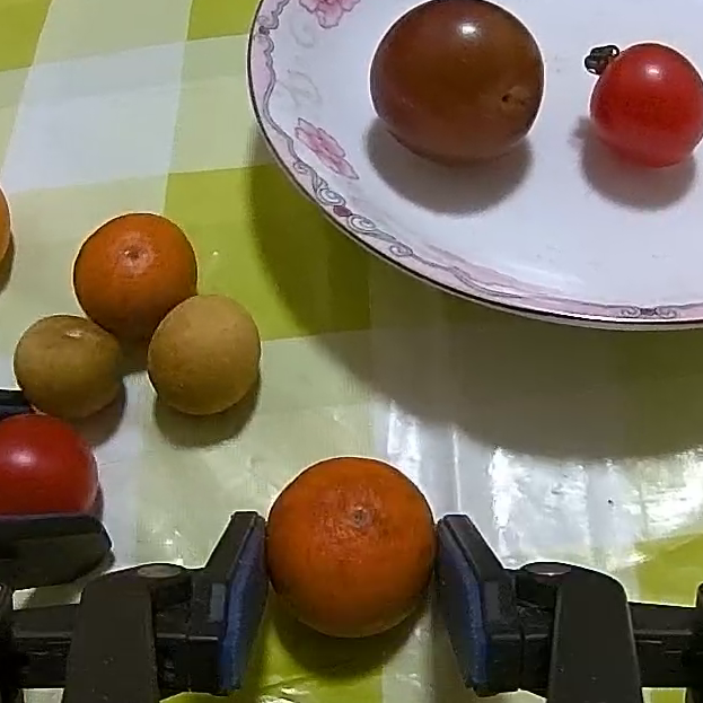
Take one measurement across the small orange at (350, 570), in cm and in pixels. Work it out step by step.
Actual size ≈ 3.1 cm
Edges: (350, 457), (350, 635)
Apparent size = 635 - 457 = 178 px
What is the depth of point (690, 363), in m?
0.184
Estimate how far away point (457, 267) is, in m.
0.167
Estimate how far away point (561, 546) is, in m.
0.167
